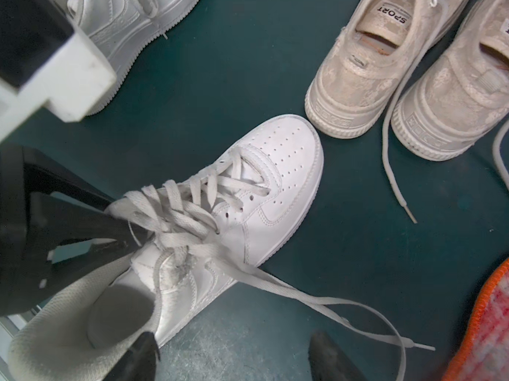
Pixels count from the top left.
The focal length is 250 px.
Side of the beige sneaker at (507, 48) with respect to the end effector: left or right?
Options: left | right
right
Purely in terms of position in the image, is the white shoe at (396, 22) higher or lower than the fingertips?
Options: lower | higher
higher
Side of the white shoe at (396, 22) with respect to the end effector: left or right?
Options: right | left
right
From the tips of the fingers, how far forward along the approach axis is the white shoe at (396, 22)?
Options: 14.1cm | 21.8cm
21.8cm
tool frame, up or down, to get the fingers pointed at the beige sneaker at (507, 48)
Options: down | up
up
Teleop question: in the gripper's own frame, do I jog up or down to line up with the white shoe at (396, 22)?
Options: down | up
up
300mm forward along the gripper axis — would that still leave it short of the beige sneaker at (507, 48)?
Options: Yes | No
No
